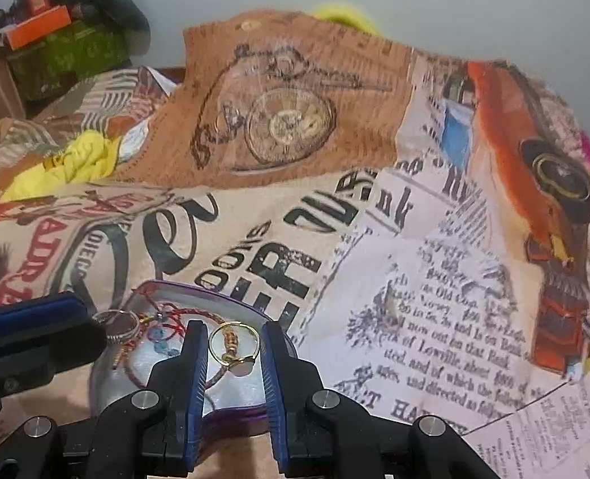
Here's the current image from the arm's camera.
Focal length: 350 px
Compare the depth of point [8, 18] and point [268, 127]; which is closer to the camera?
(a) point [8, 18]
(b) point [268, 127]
b
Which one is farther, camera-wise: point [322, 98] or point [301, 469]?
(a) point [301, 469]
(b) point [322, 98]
b
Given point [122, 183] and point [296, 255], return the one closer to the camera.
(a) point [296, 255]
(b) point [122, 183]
a
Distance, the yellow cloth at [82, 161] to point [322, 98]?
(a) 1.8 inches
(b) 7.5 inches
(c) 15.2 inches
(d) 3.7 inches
c
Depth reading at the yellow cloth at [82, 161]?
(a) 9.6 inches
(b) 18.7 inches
b
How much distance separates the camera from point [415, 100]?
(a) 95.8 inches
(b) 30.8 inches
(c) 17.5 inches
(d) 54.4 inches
c
